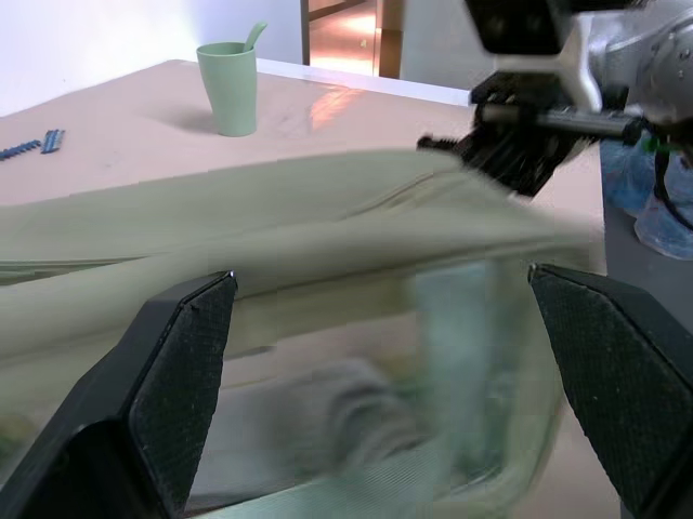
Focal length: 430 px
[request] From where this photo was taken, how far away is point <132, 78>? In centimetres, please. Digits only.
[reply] 75.2
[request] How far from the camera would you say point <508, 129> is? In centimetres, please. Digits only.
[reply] 22.1
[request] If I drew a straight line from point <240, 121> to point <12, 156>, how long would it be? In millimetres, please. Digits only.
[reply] 272
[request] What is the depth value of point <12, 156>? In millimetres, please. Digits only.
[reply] 501
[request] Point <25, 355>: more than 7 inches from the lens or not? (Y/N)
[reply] N
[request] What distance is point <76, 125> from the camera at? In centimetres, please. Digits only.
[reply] 57.7
